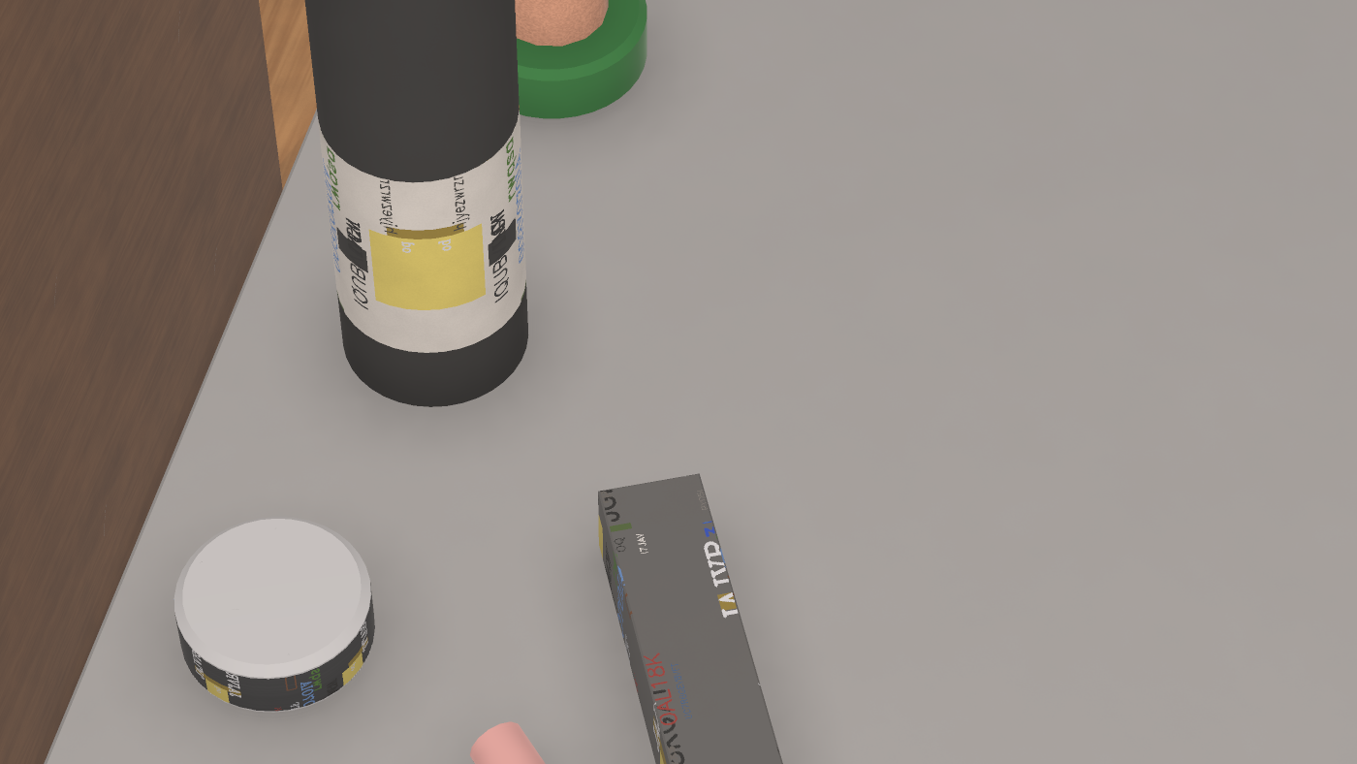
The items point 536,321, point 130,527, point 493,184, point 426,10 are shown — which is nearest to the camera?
point 426,10

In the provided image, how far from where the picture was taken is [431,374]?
4.892 feet

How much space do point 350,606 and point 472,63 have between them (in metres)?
0.241

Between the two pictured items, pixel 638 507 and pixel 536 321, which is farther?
pixel 536 321

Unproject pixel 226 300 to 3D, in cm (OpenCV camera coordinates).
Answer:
(-34.7, -6.3, 249.1)

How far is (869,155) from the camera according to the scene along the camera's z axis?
5.289ft

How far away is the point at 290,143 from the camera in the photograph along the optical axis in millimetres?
2633

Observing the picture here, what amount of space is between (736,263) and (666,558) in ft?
0.697

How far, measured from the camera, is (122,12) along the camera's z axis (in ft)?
6.969

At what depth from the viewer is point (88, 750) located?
1.390 m

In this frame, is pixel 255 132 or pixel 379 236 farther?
pixel 255 132

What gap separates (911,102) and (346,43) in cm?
39.5

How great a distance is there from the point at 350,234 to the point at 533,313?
0.455 feet

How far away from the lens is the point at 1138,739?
1399mm

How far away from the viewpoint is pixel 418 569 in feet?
4.762

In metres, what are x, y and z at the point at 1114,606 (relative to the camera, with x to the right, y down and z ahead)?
(0.194, 0.100, 1.443)

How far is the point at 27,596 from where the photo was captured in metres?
2.153

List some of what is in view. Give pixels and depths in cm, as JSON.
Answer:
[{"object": "can", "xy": [274, 614], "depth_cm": 139.3}]
